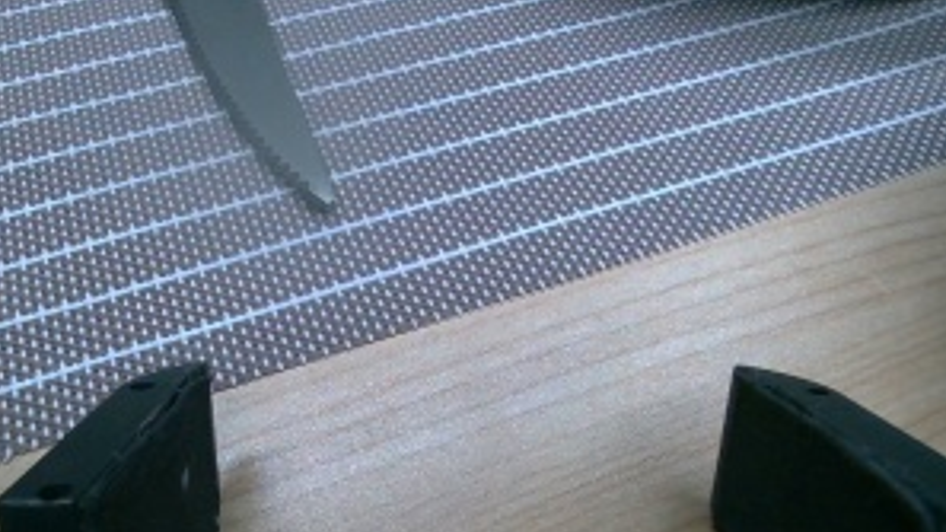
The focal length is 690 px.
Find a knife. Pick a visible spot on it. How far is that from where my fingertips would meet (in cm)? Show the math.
Where the fingertips would meet: pixel (459, 414), depth ≈ 11.4 cm
Knife: pixel (291, 157), depth ≈ 13.4 cm
Forward = object depth - fingertip depth = 13.4 - 11.4 = 2.0 cm
Right of the fingertips ≈ -3.1 cm
Down from the fingertips ≈ -4.8 cm
Distance = √(forward² + right² + down²) = √(2.0² + (-3.1)² + (-4.8)²) = 6.1 cm
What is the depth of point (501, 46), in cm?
15.3
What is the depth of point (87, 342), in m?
0.116
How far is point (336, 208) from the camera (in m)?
0.130
